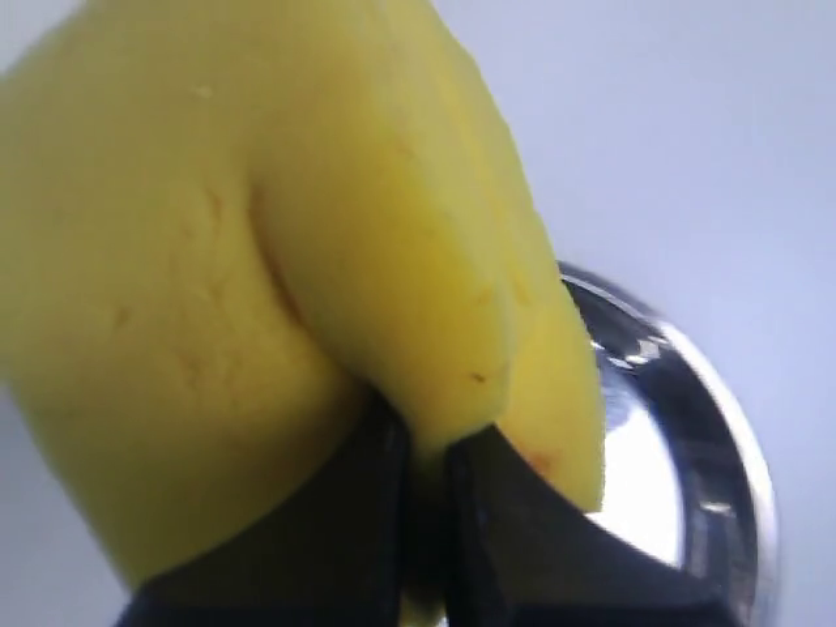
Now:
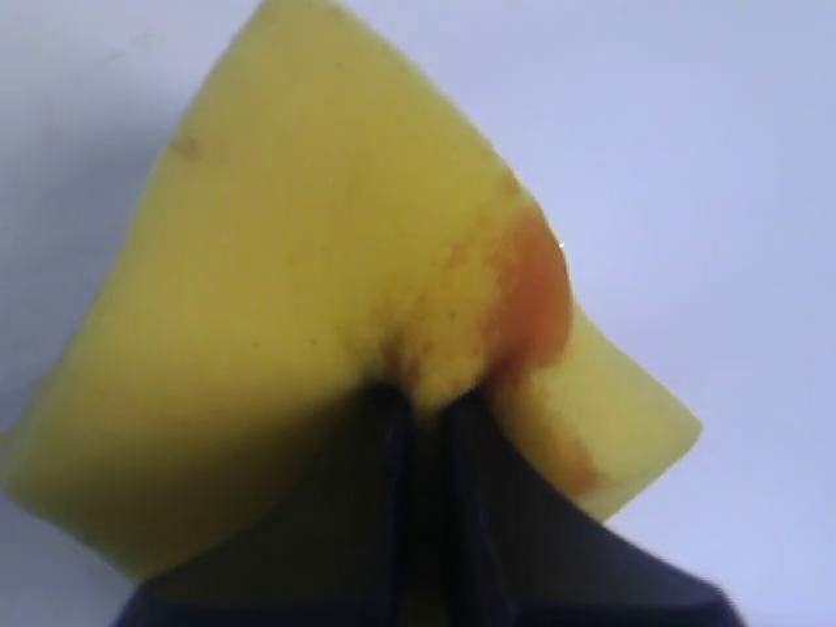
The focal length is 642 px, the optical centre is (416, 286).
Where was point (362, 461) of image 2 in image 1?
on the gripper
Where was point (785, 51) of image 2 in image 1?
out of view
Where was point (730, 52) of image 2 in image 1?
out of view
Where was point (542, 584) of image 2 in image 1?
on the gripper
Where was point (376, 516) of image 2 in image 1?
on the gripper
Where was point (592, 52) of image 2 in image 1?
out of view
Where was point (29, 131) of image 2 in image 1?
out of view
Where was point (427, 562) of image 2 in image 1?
on the gripper
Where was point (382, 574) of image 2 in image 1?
on the gripper
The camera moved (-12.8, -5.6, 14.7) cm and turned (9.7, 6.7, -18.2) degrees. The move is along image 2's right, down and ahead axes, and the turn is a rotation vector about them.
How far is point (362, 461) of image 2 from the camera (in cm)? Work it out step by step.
Same point in image 1: it moves with the camera, so can't triangulate
Depth by eye ≈ 8.7 cm
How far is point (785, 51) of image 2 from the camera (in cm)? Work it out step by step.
Same point in image 1: out of view, so can't triangulate
Depth by eye ≈ 25.9 cm
